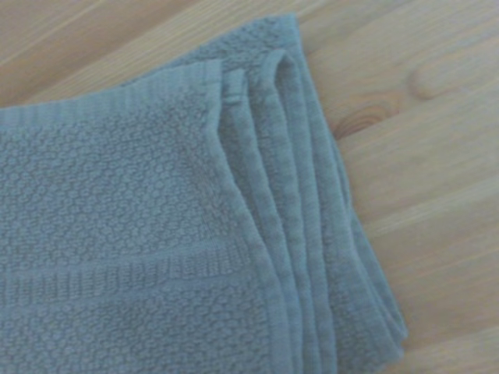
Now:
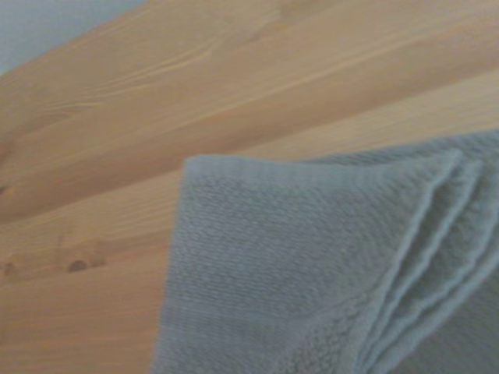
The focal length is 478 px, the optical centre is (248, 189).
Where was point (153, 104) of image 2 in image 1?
out of view
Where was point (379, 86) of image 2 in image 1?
[152, 19]
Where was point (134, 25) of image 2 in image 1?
out of view
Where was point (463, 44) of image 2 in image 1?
out of view
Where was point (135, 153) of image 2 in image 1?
out of view
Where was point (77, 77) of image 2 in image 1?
out of view
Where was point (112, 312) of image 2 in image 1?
out of view
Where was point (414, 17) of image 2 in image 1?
out of view
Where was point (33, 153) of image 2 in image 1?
out of view
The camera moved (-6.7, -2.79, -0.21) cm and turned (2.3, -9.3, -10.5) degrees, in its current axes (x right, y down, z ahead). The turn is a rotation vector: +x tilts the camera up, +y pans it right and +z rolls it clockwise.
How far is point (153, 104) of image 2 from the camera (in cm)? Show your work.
Match in image 1: out of view, so can't triangulate
Estimated depth ≈ 36.1 cm
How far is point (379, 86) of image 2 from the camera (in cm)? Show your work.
Match in image 1: (152, 19)
Lens distortion: small
Corrected for the turn = (152, 19) rotated by (-2.3, 9.3, 10.5) degrees = (261, 35)
Shift in x = 261 − 379 = -118 px
Pixels from centre = 261 − 248 = 13 px
Depth = (focal length × move right − pixels from centre × move ahead) / shift = (478 × (-6.7) − 13 × (-0.21)) / (-118) = (-3202.6 − (-2.73)) / (-118) = -3199.87 / (-118) = 27.1 cm
